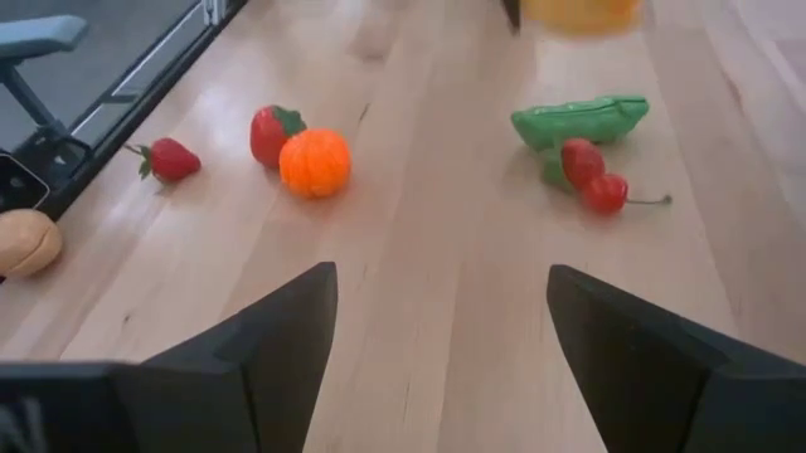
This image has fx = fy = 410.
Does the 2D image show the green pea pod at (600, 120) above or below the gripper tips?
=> Above
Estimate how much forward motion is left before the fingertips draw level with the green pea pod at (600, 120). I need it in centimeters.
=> Approximately 19 cm
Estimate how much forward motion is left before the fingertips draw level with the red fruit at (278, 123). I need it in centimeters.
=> Approximately 22 cm
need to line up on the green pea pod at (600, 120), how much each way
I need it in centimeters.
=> 13 cm to the right / 2 cm up
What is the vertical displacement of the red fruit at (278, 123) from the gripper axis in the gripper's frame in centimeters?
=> 2 cm up
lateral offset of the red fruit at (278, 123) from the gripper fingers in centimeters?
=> 10 cm to the left
